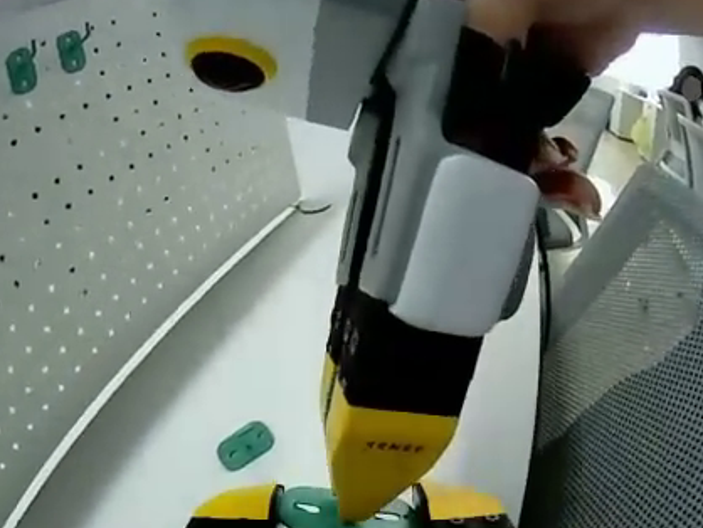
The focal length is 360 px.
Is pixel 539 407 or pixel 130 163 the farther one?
pixel 130 163

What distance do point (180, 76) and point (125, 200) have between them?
0.501ft

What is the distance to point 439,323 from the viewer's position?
2.35 inches

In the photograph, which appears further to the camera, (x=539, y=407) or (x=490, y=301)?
(x=539, y=407)

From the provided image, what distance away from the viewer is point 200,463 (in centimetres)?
22.0

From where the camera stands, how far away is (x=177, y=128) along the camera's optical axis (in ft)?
1.100

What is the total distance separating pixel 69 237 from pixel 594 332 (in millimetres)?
447

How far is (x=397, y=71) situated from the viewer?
0.236 feet

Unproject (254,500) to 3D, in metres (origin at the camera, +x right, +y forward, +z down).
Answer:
(-0.028, 0.082, 0.066)

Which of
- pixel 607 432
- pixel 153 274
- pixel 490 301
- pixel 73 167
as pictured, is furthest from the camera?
pixel 153 274

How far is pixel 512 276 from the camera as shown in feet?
0.190

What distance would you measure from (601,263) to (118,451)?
17.90 inches

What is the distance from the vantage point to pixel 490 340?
0.287 m

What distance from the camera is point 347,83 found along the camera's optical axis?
0.091 m

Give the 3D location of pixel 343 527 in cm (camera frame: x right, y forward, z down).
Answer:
(-0.2, 8.4, 7.7)

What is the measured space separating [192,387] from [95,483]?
0.133 m

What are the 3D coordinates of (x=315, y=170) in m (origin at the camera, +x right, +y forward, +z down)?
(-0.073, 0.717, -0.194)

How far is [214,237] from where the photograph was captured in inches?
16.32

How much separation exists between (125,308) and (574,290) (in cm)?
43.6

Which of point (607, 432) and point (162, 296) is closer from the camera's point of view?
point (607, 432)

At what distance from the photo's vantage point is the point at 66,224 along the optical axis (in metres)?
0.236

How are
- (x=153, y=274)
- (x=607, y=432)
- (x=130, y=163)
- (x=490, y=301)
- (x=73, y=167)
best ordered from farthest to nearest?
(x=153, y=274)
(x=130, y=163)
(x=73, y=167)
(x=607, y=432)
(x=490, y=301)

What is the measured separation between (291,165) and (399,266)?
517 mm
